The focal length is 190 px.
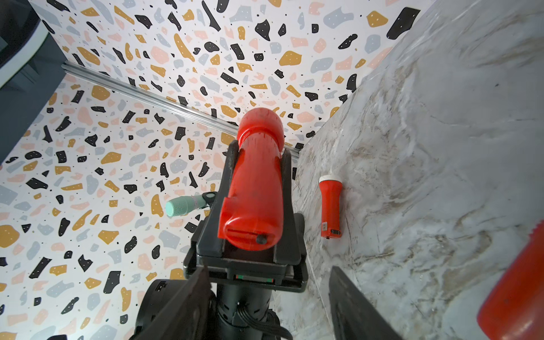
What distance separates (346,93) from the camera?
0.549 m

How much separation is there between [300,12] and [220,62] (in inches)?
10.40

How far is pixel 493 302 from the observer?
0.131 m

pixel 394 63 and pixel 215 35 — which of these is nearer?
pixel 394 63

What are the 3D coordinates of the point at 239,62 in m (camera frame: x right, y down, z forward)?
(-0.082, -0.287, 0.553)

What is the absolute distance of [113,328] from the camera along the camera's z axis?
1.769ft

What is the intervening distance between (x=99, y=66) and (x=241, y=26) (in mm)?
597

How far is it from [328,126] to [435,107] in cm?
33.9

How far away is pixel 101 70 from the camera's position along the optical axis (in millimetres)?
717

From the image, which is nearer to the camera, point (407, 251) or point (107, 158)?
point (407, 251)

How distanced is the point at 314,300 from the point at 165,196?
1.891 ft

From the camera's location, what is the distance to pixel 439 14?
29.8cm

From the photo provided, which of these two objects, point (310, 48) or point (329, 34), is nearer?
point (329, 34)

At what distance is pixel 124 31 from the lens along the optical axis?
1.828 ft

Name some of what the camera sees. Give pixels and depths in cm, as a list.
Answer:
- plug (241, 233): 10.6 cm
- white-rimmed flashlight (331, 205): 38.3 cm

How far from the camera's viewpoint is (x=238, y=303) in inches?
6.37

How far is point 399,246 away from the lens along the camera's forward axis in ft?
0.804

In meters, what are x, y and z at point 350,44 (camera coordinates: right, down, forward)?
(0.190, -0.268, 0.439)
